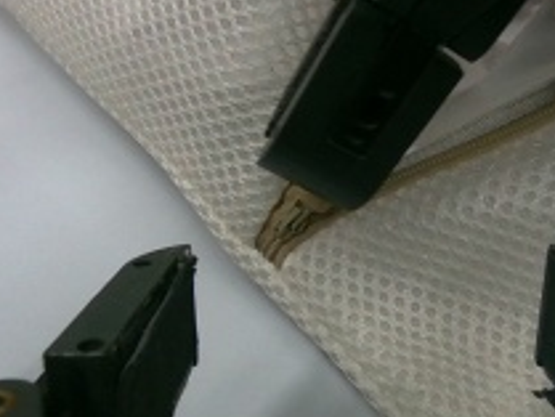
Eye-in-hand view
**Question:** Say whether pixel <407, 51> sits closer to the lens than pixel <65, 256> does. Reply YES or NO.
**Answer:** YES

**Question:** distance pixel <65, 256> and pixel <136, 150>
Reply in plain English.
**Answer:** Pixel <136, 150> lies at a distance from pixel <65, 256> of about 4.3 centimeters.

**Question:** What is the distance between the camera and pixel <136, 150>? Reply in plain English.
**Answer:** Pixel <136, 150> has a depth from the camera of 19.0 centimeters.

